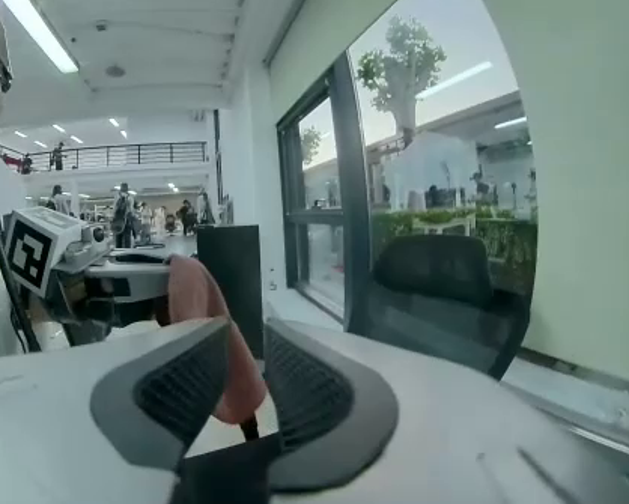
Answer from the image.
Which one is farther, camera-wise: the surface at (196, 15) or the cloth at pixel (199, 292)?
The surface at (196, 15)

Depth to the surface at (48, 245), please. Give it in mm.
About 114 millimeters

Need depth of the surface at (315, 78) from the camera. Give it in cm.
About 115.2 centimeters

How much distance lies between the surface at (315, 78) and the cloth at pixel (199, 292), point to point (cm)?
About 144.9 centimeters

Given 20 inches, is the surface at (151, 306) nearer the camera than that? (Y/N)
Y

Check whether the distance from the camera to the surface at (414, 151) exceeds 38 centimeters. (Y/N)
Y

